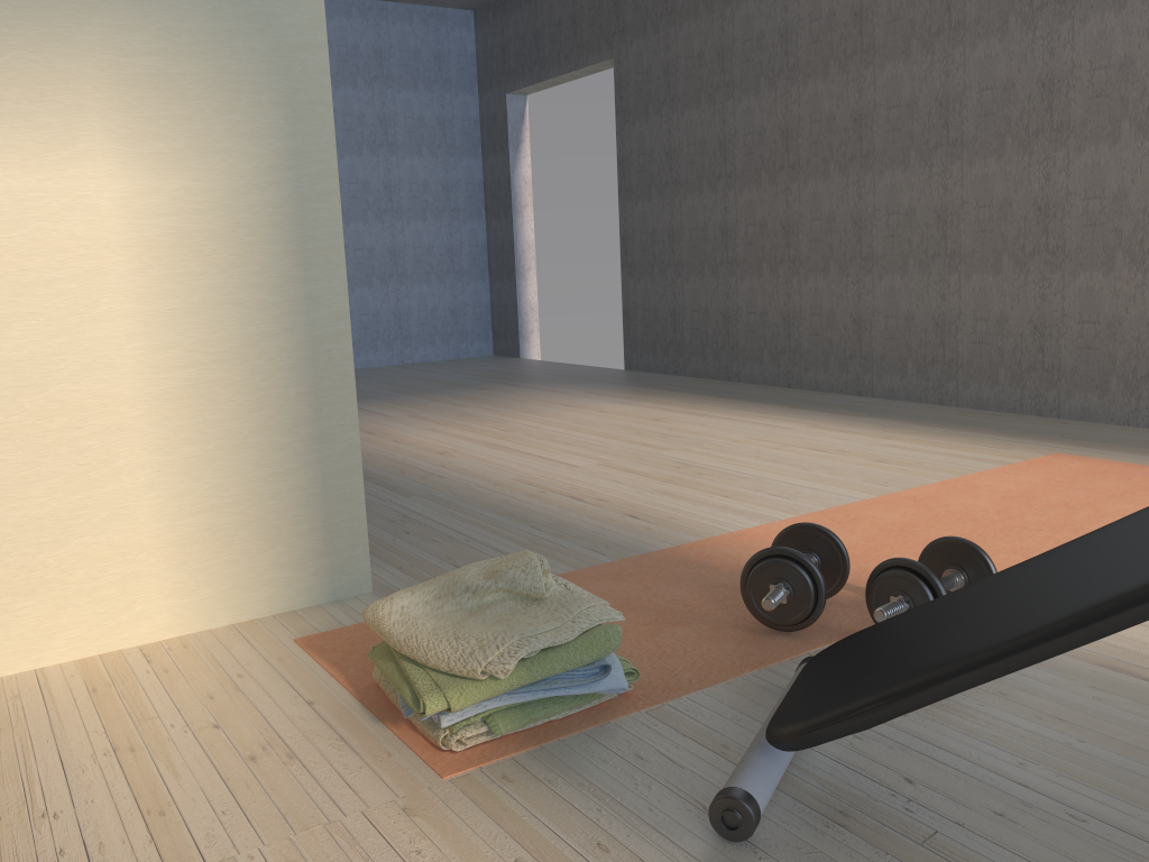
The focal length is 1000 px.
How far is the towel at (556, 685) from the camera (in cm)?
176.9
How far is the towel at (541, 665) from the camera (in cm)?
174.3
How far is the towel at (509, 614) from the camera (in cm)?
176.0
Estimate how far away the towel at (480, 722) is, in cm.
179.7
